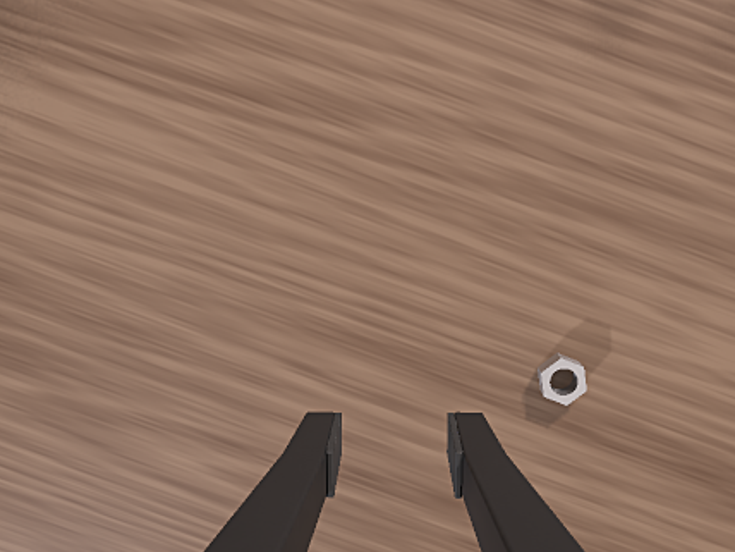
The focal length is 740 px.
In three-dimensional space, how far apart are pixel [165, 251] and the nut at pixel [569, 391] in mm? Return JSON.
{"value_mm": 130}
What's the distance from my viewpoint to the nut at pixel [569, 391] in mm? Return JSON.
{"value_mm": 224}
Give the depth of pixel [126, 92] relative to the camera. In mm, please. Return JSON.
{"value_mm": 223}
